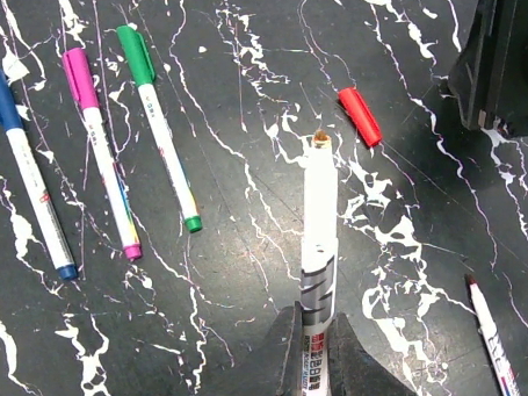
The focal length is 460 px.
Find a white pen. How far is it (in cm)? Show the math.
Position in the image: (76, 60)
Opposite edges: (71, 49), (132, 260)
Apparent size = sqrt((132 - 71)^2 + (260 - 49)^2) = 220 px
Actual size ≈ 14.0 cm
Distance = focal length * actual size / apparent size = 460 * 14.0 / 220 = 29.3 cm
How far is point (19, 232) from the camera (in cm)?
28.6
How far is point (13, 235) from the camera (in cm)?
28.5
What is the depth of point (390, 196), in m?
0.315
